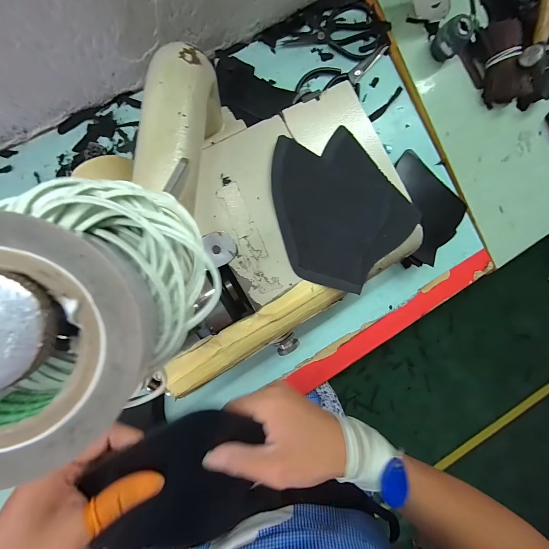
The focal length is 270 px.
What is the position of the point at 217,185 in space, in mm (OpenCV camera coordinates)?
(-58, -92, 280)

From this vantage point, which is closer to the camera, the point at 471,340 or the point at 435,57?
the point at 435,57

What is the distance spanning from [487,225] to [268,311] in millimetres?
460

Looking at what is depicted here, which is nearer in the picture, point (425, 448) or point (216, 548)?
point (216, 548)

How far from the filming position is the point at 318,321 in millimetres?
441

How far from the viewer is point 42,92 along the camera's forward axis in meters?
0.34

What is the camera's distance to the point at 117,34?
318mm

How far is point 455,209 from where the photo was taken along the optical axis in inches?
17.16

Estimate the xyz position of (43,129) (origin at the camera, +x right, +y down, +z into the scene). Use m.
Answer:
(-0.322, -0.202, 0.379)

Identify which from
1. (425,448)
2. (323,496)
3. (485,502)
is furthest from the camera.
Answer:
(425,448)

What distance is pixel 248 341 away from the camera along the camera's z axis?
287 mm

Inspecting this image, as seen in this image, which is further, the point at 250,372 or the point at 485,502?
the point at 250,372

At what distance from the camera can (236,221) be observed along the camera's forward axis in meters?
0.28

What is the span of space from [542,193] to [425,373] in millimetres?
1006

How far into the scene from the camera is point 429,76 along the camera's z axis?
466 mm

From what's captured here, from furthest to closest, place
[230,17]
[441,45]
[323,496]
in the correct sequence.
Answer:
1. [441,45]
2. [230,17]
3. [323,496]

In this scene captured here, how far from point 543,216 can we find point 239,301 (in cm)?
57.7

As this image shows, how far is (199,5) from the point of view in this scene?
335mm

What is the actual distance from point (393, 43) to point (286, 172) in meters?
0.36

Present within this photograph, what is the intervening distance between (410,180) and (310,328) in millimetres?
284

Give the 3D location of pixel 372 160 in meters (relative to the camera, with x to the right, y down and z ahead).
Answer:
(0.109, -0.127, 0.303)

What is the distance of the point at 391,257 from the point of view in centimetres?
31.5

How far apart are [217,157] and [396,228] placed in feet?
0.69
